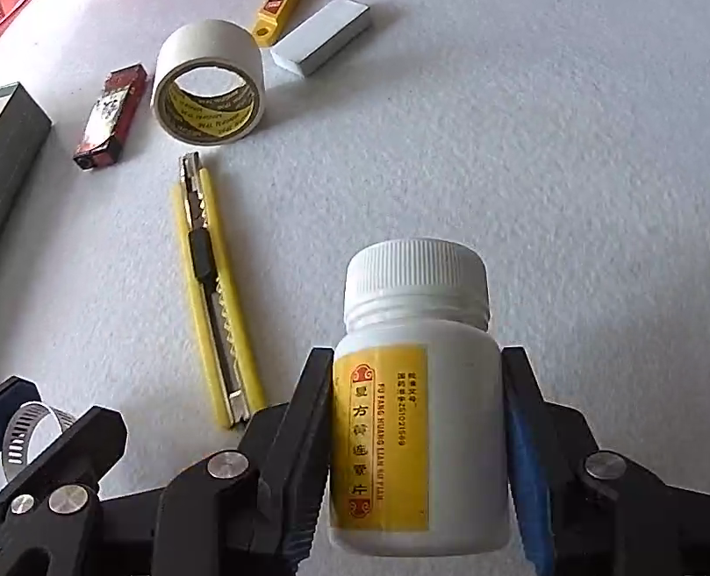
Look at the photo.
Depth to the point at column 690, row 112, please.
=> I'd say 17.8 cm.
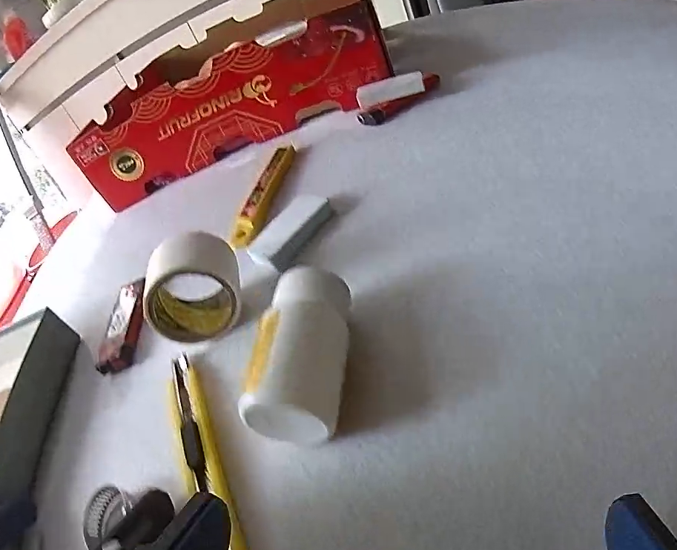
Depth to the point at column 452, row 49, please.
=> I'd say 38.9 cm.
